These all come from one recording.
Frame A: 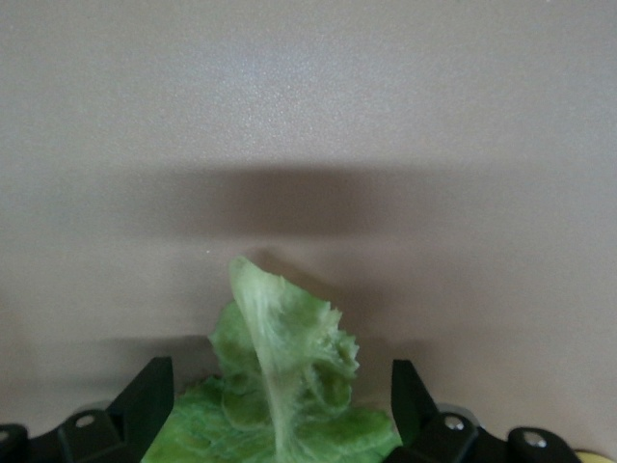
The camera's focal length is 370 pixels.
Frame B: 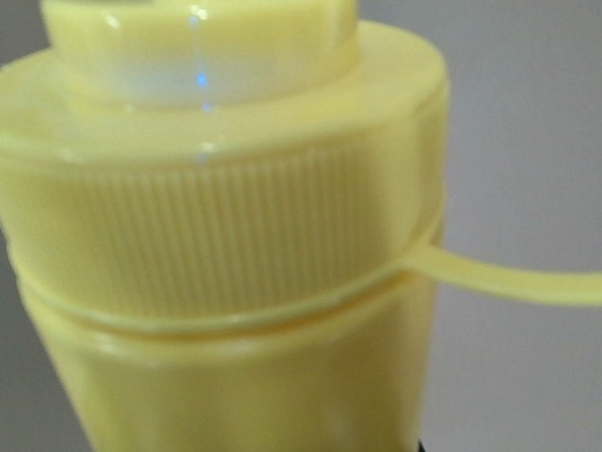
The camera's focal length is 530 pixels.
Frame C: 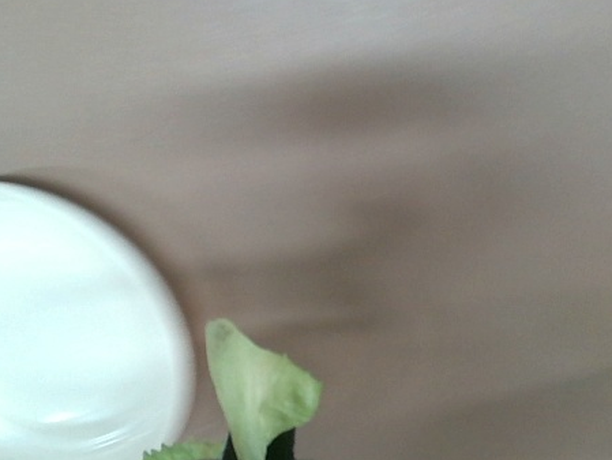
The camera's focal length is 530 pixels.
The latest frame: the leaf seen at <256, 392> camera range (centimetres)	13.7
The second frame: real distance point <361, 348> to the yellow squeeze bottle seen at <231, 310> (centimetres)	2.5
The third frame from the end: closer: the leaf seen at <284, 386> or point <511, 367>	leaf seen at <284, 386>
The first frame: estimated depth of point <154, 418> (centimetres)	13.2
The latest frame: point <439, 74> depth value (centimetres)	24.3
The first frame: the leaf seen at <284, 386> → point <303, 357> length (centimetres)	1.4
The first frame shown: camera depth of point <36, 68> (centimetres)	14.4
